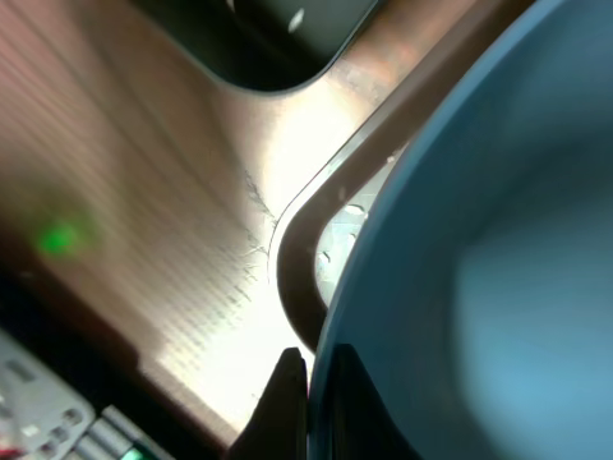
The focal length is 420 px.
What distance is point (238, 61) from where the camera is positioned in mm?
140

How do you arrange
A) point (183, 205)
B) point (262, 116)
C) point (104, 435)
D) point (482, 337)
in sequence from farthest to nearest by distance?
point (104, 435)
point (183, 205)
point (262, 116)
point (482, 337)

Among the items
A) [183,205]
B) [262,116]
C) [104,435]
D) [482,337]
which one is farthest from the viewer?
[104,435]

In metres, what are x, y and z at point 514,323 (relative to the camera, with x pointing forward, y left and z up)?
(0.130, -0.067, -0.030)

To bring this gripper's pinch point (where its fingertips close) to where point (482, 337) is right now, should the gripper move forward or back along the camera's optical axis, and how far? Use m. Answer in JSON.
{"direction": "forward", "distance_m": 0.035}

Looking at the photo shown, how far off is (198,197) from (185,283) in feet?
0.148

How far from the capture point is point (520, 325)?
130 mm

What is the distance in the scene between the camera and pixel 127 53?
0.557ft

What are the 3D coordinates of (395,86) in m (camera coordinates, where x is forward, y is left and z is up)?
(0.144, -0.031, 0.051)

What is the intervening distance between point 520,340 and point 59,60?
0.212 metres

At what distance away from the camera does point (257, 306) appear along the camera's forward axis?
0.195 metres

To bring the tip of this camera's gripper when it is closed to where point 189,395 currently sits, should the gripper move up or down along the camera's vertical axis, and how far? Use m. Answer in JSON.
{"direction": "down", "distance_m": 0.055}

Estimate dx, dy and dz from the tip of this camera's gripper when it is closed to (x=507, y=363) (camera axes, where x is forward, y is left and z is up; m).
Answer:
(0.036, -0.061, -0.009)

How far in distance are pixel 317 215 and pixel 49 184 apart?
137mm

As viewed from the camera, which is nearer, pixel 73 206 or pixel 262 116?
pixel 262 116

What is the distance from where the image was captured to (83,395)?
214 millimetres

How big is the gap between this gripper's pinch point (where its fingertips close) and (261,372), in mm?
121

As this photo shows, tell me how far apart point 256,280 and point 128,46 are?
0.111 m

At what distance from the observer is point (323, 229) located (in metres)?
0.167

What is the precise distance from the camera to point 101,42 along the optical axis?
0.171 meters

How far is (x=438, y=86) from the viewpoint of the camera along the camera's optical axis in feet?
0.439

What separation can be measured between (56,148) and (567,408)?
0.233 metres

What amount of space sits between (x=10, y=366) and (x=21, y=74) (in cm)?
14.2

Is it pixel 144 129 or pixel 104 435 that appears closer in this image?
pixel 144 129

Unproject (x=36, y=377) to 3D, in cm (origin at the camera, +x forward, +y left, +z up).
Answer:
(21.3, 13.6, -7.5)

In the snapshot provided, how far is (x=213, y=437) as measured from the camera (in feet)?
0.765
